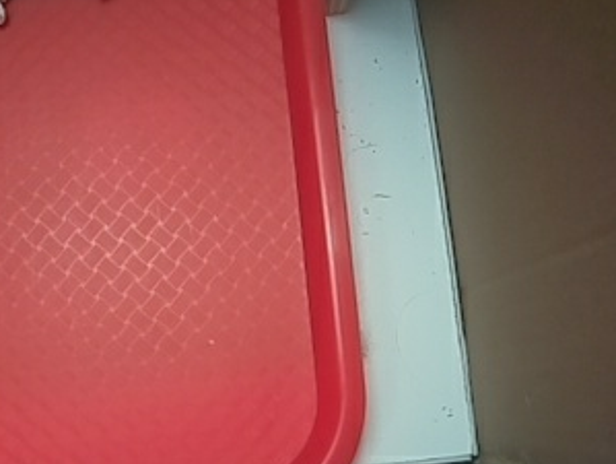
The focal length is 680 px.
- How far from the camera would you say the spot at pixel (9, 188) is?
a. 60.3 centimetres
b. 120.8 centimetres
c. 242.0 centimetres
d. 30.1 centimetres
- d.
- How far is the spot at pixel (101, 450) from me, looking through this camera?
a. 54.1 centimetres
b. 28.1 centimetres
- b.
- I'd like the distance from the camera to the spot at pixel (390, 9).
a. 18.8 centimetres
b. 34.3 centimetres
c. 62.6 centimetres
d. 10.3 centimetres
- b.
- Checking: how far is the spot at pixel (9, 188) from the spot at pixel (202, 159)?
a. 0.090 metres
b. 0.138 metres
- a.
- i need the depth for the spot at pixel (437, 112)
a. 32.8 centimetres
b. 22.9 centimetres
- a.
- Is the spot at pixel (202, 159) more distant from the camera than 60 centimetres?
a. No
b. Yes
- a.
